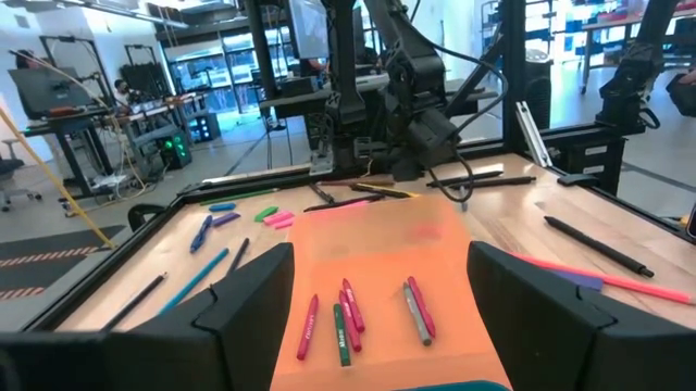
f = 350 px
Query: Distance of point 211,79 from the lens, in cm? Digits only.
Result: 511.8
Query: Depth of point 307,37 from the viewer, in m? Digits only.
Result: 1.146
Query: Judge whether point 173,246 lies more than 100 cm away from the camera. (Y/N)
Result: N
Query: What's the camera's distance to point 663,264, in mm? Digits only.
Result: 352
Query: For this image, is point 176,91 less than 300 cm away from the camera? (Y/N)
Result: N
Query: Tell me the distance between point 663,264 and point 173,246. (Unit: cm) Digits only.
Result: 64.8
